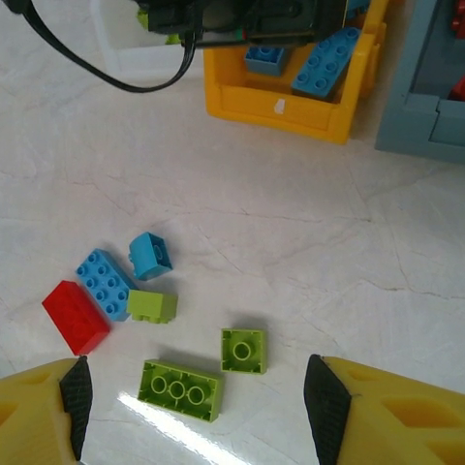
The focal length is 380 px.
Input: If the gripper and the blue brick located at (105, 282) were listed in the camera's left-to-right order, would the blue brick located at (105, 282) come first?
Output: yes
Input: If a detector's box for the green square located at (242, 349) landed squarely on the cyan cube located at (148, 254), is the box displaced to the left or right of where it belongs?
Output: left
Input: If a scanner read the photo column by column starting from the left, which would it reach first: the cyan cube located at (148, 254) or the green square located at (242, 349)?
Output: the cyan cube
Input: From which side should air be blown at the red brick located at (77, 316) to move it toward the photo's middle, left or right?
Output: left
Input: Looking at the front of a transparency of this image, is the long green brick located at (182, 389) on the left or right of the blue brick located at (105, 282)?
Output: right
